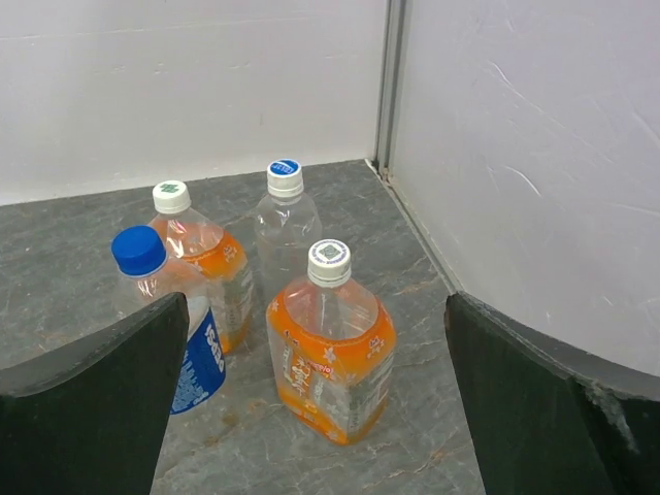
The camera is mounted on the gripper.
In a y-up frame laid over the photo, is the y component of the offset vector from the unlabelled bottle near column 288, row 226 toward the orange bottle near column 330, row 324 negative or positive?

negative

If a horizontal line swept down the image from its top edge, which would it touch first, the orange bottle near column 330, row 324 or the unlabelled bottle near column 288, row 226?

the unlabelled bottle

